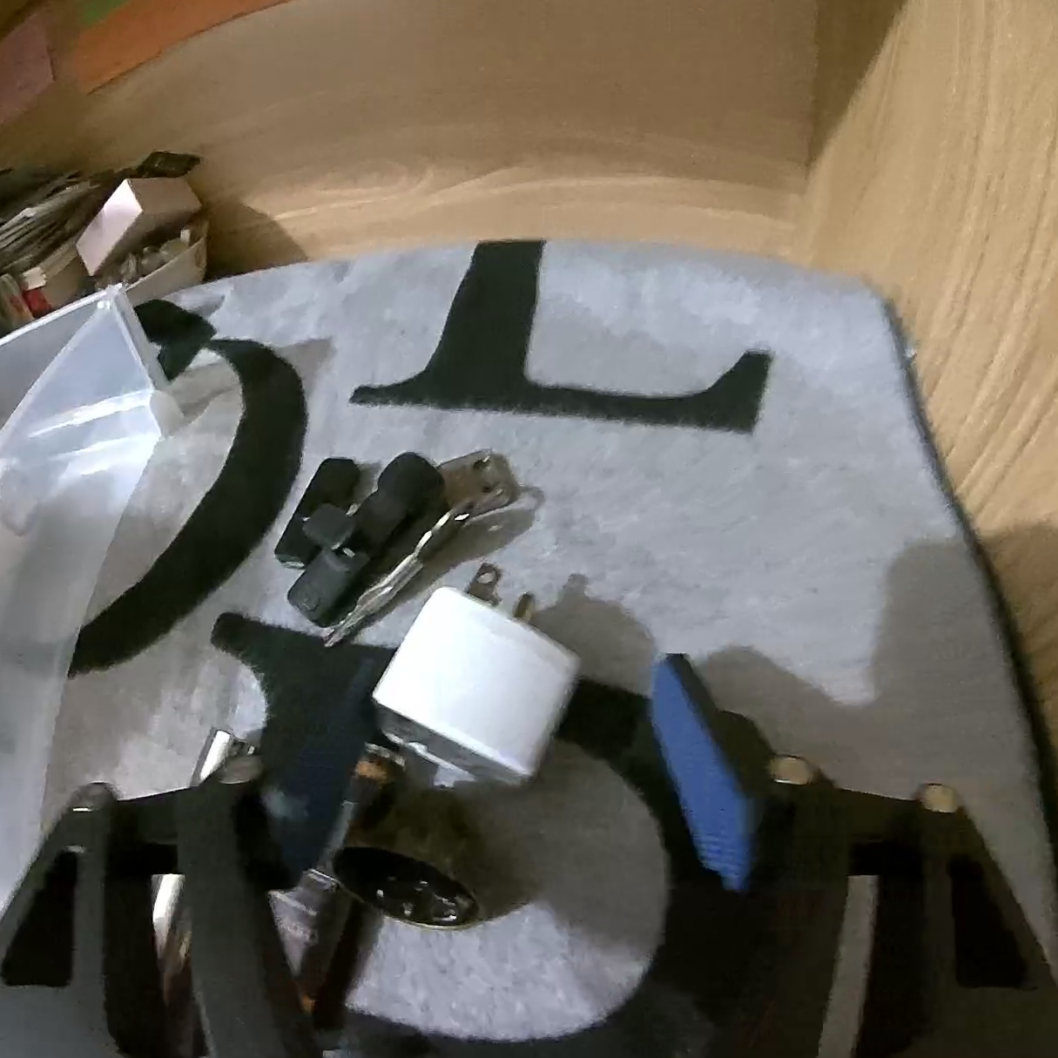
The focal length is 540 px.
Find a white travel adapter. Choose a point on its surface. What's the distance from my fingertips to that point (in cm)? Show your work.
Where the fingertips would meet: pixel (516, 680), depth ≈ 12.9 cm
White travel adapter: pixel (475, 692), depth ≈ 10.2 cm
Forward = object depth − fingertip depth = 10.2 − 12.9 = -2.7 cm
Right of the fingertips ≈ -0.8 cm
Down from the fingertips ≈ -0.5 cm
Straight-line distance = √(forward² + right² + down²) = √((-2.7)² + (-0.8)² + (-0.5)²) = 2.9 cm
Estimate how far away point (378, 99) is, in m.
0.253
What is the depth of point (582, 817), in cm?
11.3
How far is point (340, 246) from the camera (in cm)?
34.0
